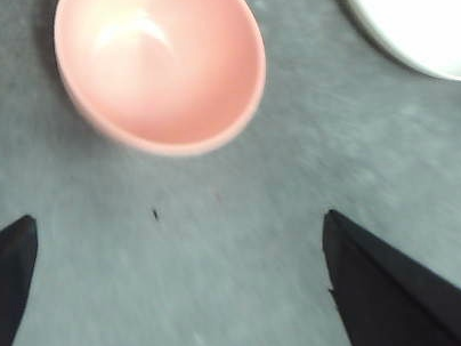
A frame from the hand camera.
Estimate how far the salmon-pink bowl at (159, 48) sits to the left or right of the gripper tips. Reply in plain English.
16 mm to the left or so.

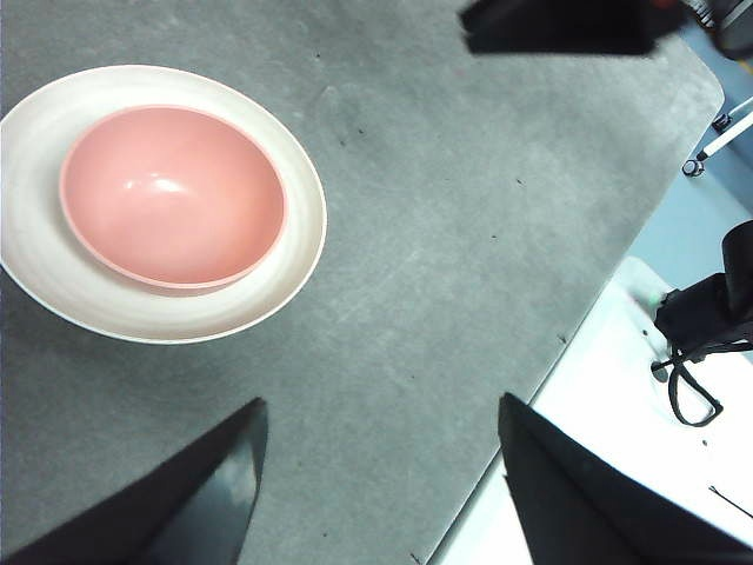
Estimate how far the salmon-pink bowl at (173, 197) sits to the left or right of the gripper tips. Reply in plain English.
142 mm to the left or so.

